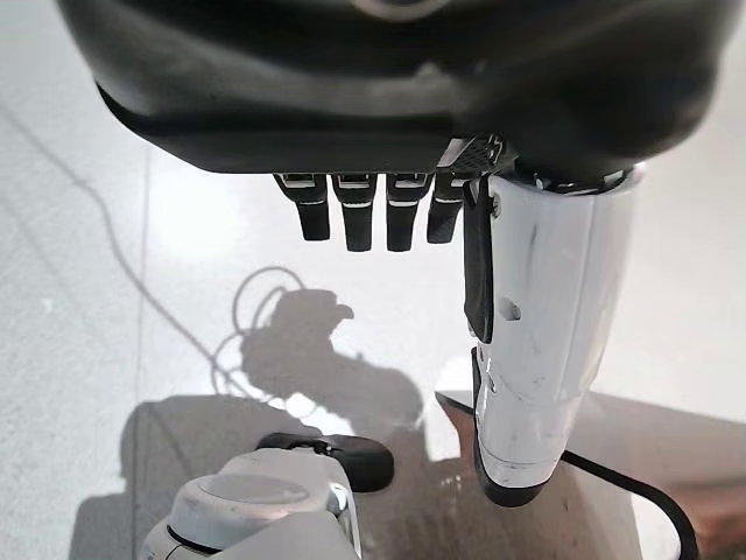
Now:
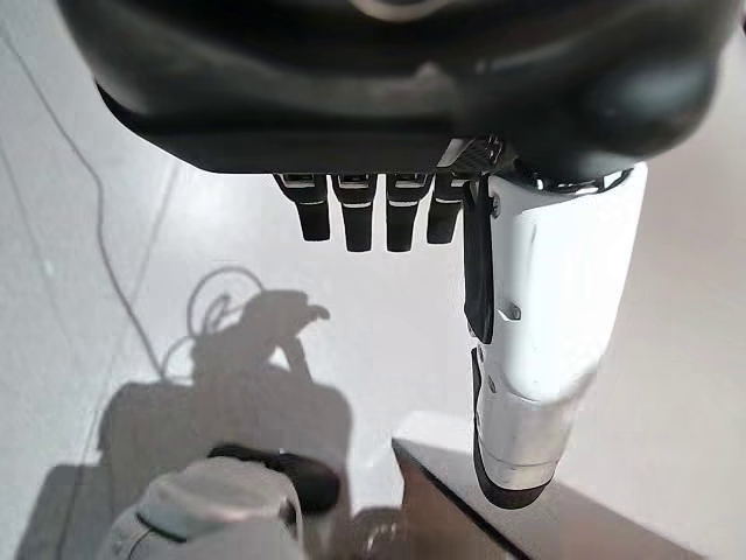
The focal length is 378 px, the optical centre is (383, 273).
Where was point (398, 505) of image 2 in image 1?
[457, 455]
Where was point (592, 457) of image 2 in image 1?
[638, 366]
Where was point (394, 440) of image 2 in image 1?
[438, 393]
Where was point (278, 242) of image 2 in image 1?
[271, 226]
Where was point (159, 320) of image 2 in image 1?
[173, 330]
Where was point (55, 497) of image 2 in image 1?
[117, 525]
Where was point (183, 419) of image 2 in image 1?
[223, 421]
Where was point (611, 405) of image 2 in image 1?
[646, 310]
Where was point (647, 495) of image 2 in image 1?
[701, 389]
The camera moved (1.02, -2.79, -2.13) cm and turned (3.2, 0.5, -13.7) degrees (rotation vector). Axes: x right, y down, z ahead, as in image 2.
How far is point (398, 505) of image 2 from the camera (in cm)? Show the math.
Match in image 1: (457, 455)
Lens distortion: small
Corrected for the turn = (457, 455) rotated by (-3.2, -0.5, 13.7) degrees = (407, 494)
Parallax in y = 494 - 505 = -11 px
Pixels from centre = 494 - 273 = 221 px
Depth = (focal length * move down - pixels from centre * move ahead) / parallax = (378 * (-2.79) - 221 * (-2.13)) / (-11) = (-1054.62 - (-470.73)) / (-11) = -583.89 / (-11) = 53.1 cm
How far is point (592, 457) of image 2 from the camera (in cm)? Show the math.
Match in image 1: (638, 366)
Lens distortion: small
Corrected for the turn = (638, 366) rotated by (-3.2, -0.5, 13.7) degrees = (606, 447)
Parallax in x = 606 - 592 = 14 px
Pixels from centre = 606 - 383 = 223 px
Depth = (focal length * move right - pixels from centre * move ahead) / parallax = (378 * 1.02 - 223 * (-2.13)) / 14 = (385.56 - (-474.99)) / 14 = 860.55 / 14 = 61.5 cm
